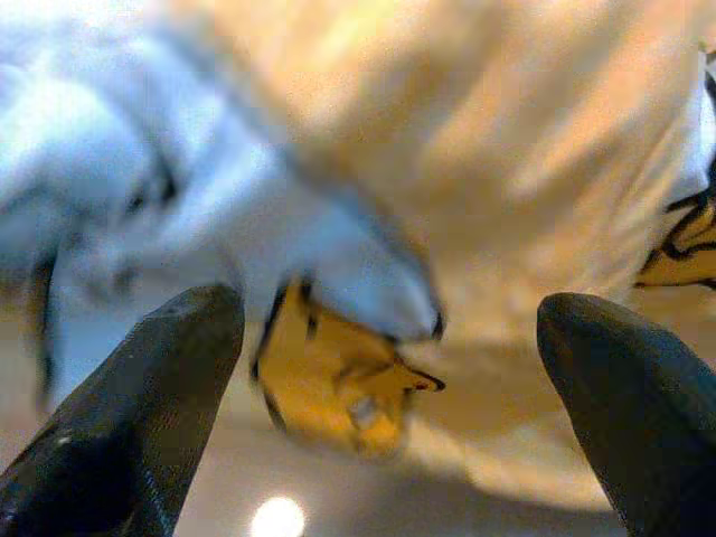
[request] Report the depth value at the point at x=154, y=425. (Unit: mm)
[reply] Roughly 64 millimetres
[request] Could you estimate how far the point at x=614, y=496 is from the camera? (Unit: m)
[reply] Roughly 0.08 metres
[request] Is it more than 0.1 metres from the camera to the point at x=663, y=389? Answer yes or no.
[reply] No
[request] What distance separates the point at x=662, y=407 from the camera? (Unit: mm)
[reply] Roughly 65 millimetres
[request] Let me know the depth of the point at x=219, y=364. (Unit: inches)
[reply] Roughly 4 inches
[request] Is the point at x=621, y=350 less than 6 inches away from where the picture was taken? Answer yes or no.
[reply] Yes
